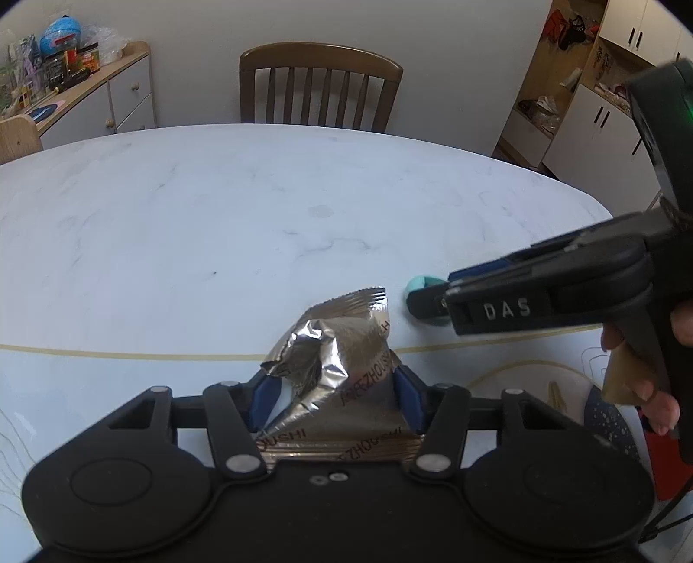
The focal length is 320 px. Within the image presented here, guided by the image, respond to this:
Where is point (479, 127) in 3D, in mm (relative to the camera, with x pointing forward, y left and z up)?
(1055, -542, 653)

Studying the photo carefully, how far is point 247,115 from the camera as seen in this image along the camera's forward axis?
30.82 inches

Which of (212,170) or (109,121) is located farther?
(109,121)

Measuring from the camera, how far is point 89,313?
0.172 metres

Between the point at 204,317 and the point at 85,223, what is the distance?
16.7 centimetres

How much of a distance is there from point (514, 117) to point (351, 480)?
3.206 meters

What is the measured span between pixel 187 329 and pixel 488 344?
202 millimetres

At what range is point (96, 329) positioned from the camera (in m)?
0.167

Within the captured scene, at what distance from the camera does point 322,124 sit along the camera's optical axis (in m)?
0.890

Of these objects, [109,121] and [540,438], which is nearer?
[540,438]

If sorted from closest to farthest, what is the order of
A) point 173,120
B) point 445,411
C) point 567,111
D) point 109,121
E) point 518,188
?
point 445,411
point 518,188
point 109,121
point 173,120
point 567,111

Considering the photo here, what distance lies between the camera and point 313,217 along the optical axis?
261mm

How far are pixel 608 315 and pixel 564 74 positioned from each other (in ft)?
9.901

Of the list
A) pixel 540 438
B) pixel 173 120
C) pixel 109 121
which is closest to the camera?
pixel 540 438

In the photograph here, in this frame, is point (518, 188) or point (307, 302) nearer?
point (307, 302)

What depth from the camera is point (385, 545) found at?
40 mm

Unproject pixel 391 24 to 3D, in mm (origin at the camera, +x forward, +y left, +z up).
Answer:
(716, -154, 824)

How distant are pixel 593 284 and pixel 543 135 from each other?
282.7 cm

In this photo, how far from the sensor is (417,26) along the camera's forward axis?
722 mm

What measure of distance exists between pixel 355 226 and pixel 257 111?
77.8 centimetres

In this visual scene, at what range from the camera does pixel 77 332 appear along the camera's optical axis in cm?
16.2

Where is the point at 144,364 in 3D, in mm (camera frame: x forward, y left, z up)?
(162, 115, -41)

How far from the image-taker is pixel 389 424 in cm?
12.5
